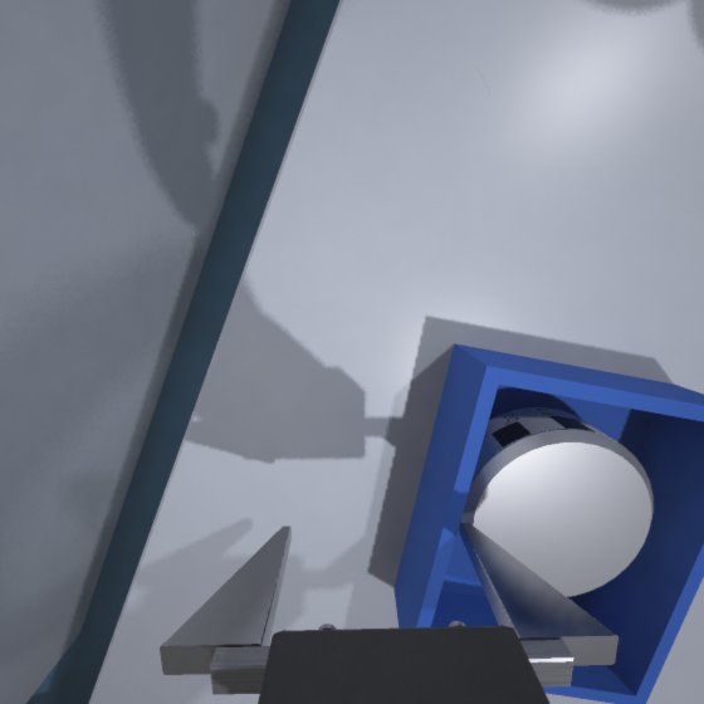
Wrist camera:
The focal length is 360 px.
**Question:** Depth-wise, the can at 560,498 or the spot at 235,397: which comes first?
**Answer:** The can at 560,498.

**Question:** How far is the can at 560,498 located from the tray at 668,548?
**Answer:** Approximately 6.2 centimeters.

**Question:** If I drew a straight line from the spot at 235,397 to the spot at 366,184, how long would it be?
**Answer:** Approximately 12.2 centimeters.

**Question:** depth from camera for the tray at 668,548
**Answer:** Approximately 16.6 centimeters.

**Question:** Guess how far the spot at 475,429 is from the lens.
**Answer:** Approximately 14.2 centimeters.

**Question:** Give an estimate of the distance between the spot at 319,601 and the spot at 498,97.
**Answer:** Approximately 27.5 centimeters.

